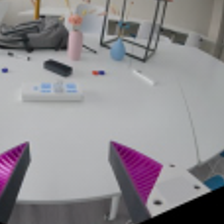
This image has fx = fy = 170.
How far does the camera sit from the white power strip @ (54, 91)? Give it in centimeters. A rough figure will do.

56

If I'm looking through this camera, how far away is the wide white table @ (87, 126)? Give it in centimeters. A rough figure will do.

51

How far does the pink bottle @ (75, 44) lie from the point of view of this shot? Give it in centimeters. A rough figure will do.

81

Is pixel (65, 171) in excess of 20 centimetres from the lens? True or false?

true

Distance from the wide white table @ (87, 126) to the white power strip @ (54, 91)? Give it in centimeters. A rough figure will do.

17

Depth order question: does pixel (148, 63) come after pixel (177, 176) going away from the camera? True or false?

true

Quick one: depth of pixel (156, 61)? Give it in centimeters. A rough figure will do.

114

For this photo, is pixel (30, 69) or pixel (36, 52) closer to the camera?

pixel (30, 69)

